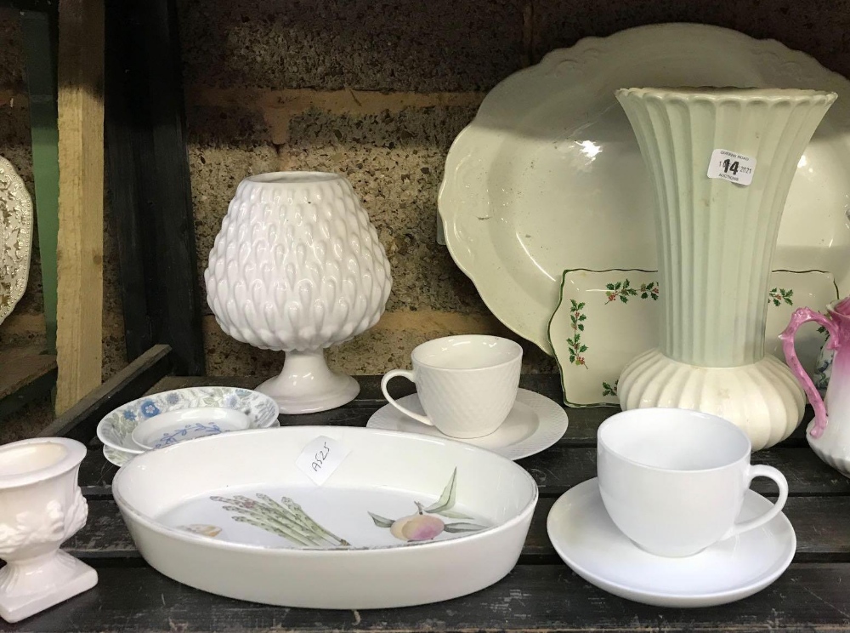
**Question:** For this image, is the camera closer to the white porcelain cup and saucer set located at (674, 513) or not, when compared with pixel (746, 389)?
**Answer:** Yes

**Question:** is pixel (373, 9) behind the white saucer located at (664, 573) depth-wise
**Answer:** Yes

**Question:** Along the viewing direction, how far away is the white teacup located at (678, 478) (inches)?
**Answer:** Approximately 30.0 in

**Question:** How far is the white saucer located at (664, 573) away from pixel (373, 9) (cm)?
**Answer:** Approximately 59.6 cm

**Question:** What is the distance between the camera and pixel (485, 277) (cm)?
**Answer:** Approximately 112.7 cm

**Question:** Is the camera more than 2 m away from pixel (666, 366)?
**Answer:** No

